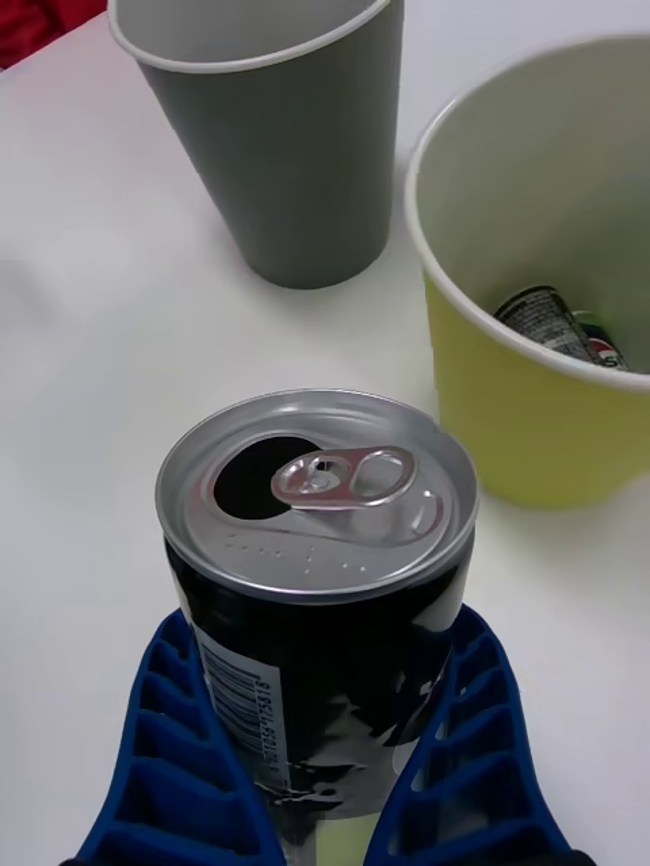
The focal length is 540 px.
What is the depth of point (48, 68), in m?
0.750
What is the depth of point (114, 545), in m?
0.419
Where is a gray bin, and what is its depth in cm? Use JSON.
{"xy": [291, 163], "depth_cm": 37.4}
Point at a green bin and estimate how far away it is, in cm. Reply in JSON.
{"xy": [542, 420], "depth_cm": 24.5}
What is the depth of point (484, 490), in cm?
40.3
